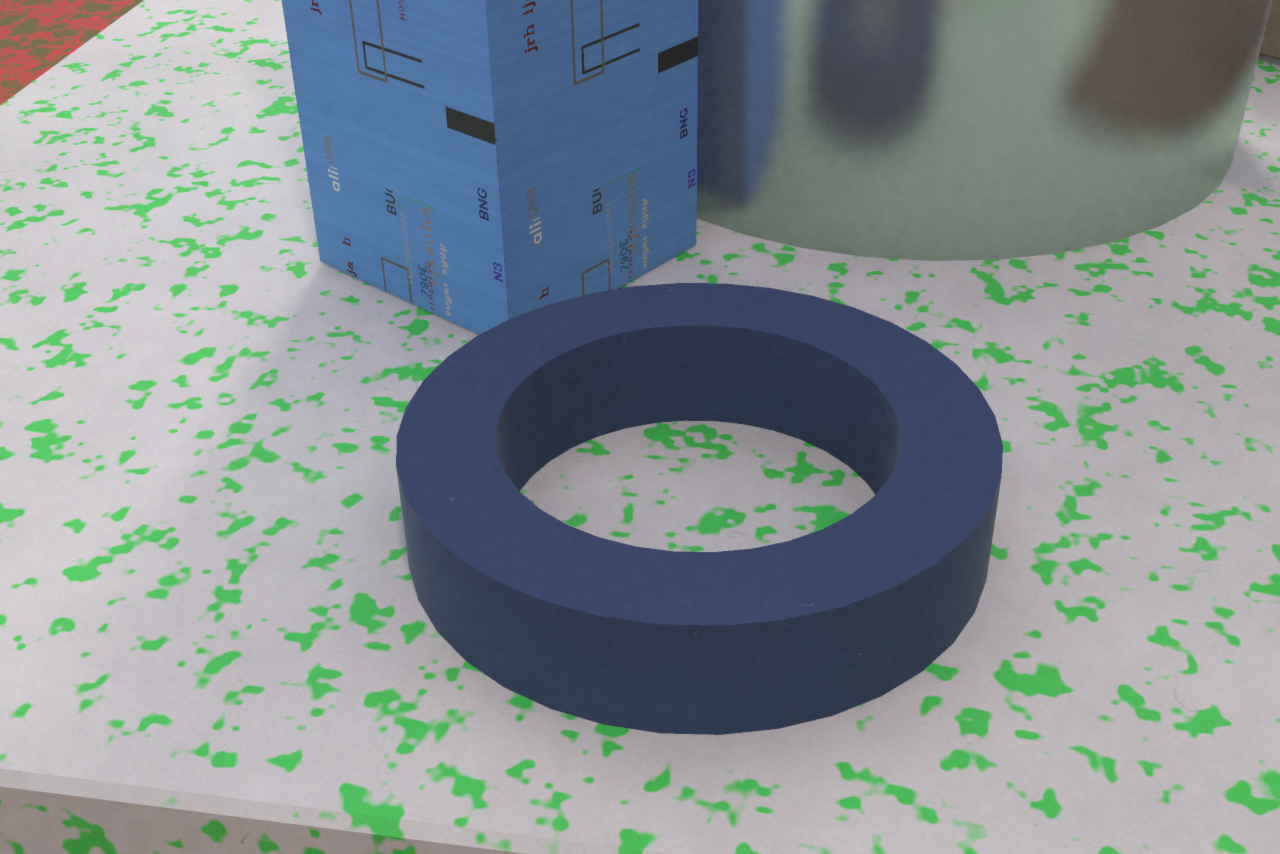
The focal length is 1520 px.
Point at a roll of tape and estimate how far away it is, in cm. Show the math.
Position in the image: (699, 609)
Edge pixels: (401, 509), (996, 509)
Apparent size = 996 - 401 = 595 px
Physical size ≈ 10.4 cm
Depth = focal length × physical size / apparent size = 1520 × 10.4 / 595 = 26.6 cm
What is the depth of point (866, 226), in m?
0.388
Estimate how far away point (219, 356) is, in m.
0.356
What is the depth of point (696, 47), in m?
0.369
